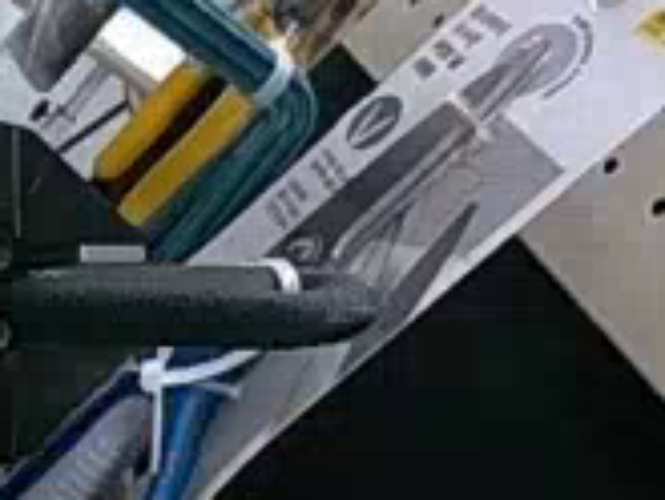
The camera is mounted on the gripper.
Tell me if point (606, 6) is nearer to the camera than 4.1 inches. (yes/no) no
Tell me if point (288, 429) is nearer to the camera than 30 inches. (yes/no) yes
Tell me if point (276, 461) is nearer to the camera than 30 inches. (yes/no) yes
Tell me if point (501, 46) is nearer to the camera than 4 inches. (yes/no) no
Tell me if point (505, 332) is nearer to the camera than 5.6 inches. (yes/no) no
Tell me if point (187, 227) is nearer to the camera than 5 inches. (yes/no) no
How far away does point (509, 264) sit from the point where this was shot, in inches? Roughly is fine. 14 inches
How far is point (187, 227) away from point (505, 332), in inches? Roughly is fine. 6 inches
